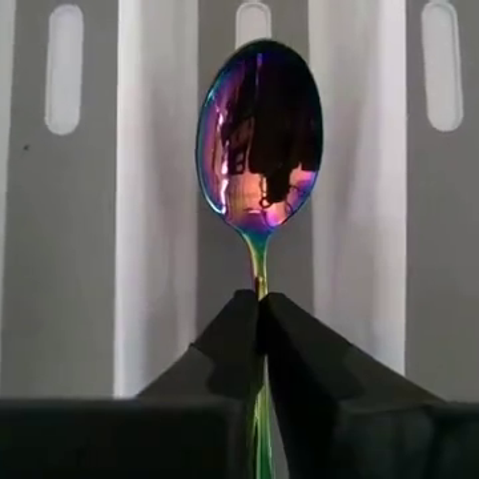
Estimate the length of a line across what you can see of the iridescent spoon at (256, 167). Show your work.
True span: about 3.0 cm
Edges: (196, 160), (315, 175)
Apparent span = sqrt((315 - 196)^2 + (175 - 160)^2) = 120 px
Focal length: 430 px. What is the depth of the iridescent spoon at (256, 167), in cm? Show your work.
Depth = focal length * true span / apparent span = 430 * 3.0 / 120 = 10.8 cm
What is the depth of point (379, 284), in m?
0.123
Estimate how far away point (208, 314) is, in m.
0.123
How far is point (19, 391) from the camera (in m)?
0.124
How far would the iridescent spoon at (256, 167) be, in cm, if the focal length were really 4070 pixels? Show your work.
Depth = focal length * true span / apparent span = 4070 * 3.0 / 120 = 101.8 cm
